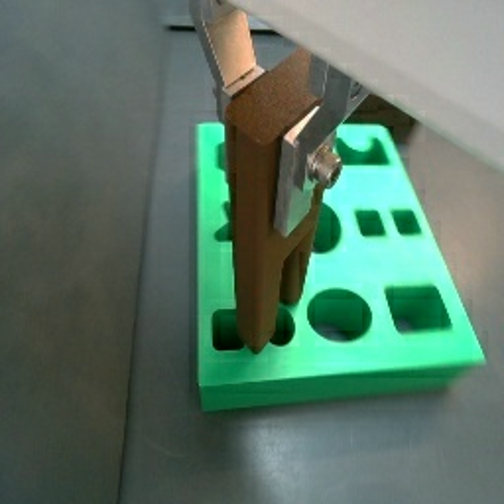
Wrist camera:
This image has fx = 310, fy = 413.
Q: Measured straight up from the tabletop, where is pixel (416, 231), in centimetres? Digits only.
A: 4.2
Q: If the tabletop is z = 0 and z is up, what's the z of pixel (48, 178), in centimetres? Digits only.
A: 8.1
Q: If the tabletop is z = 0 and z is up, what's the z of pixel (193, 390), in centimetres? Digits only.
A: 0.0
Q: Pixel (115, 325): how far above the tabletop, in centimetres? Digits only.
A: 2.2
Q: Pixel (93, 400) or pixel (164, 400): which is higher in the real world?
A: pixel (93, 400)
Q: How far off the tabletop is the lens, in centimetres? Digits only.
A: 27.2
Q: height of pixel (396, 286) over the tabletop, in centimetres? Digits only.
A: 4.7
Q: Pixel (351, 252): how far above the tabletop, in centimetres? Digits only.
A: 4.8
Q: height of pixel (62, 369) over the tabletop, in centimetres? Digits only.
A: 5.1
